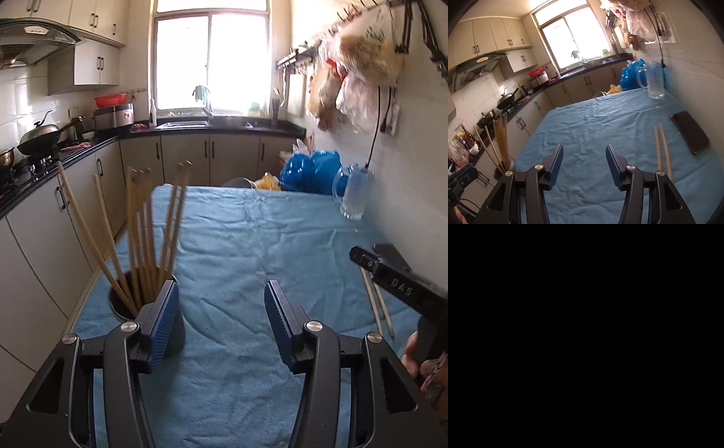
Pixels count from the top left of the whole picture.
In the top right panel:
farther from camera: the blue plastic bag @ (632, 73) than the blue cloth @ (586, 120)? Yes.
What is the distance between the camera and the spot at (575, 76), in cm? 144.0 cm.
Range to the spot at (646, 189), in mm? 149 mm.
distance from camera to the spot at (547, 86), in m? 1.616 m.
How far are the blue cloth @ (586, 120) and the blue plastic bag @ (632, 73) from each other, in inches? 19.6 in.
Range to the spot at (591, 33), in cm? 148.6 cm.
